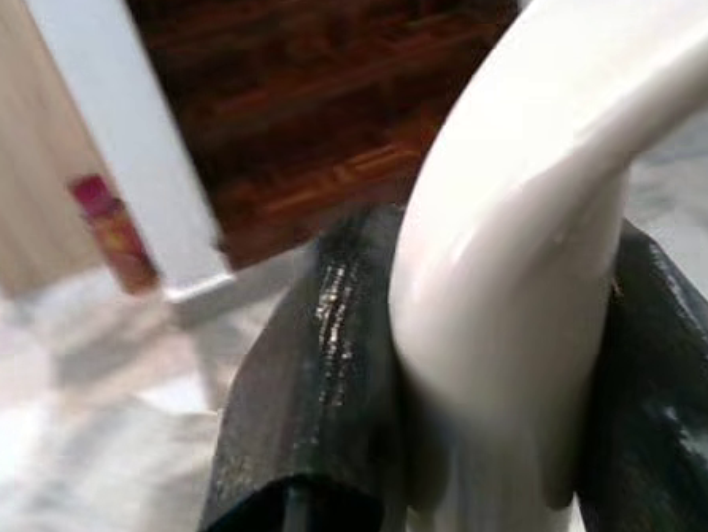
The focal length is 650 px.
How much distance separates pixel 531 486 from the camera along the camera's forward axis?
69 mm

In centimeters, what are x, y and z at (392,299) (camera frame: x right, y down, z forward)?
(0.4, 0.3, 6.4)

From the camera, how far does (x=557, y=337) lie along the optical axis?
0.058 meters

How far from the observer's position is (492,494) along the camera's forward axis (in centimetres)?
6.9

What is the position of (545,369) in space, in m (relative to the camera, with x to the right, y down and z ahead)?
(0.017, 0.009, 0.059)

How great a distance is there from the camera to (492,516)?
0.235 ft

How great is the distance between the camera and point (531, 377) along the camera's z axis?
0.059 metres

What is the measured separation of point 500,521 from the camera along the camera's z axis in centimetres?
7.2

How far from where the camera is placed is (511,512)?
71 mm

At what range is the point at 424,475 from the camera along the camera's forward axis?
69 mm

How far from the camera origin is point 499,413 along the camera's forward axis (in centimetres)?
6.2
